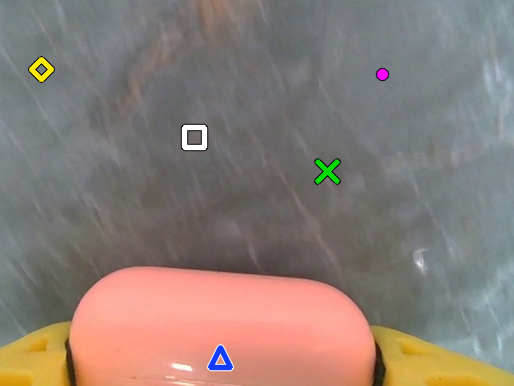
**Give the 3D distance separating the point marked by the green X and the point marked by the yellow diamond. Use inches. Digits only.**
2.3

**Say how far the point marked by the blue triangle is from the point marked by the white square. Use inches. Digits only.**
1.6

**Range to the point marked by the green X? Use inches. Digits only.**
3.3

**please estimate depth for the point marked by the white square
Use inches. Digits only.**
3.2

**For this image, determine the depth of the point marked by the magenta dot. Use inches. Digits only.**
3.1

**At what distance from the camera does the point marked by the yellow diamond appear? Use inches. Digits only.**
3.0

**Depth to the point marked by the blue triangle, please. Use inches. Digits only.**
2.8

